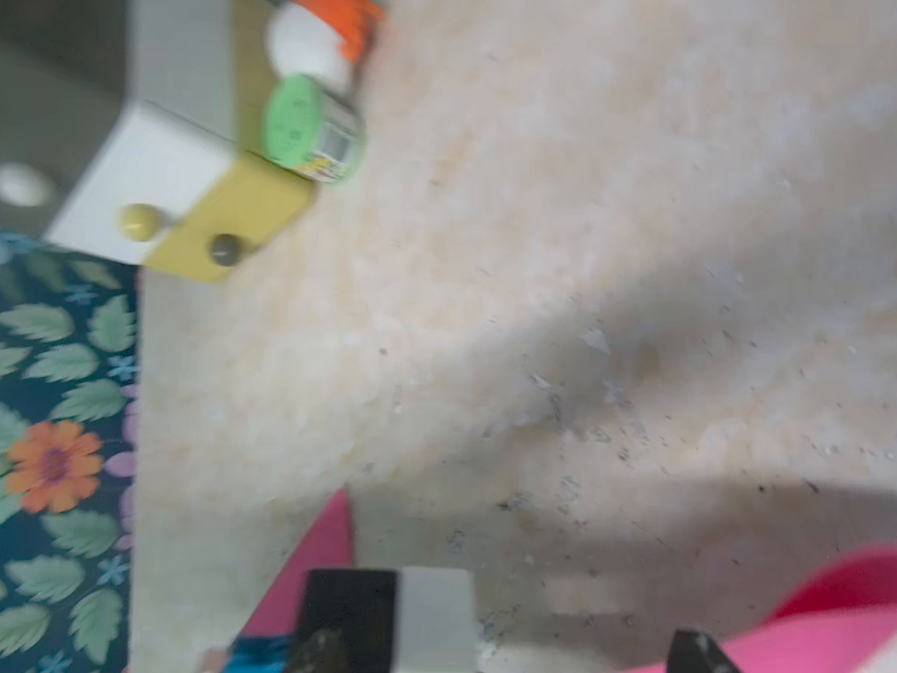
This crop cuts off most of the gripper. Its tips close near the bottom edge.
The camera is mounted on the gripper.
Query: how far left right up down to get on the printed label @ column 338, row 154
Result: Left 13.4 cm / up 6.0 cm
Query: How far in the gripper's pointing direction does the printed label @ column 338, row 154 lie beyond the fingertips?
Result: About 38.2 cm
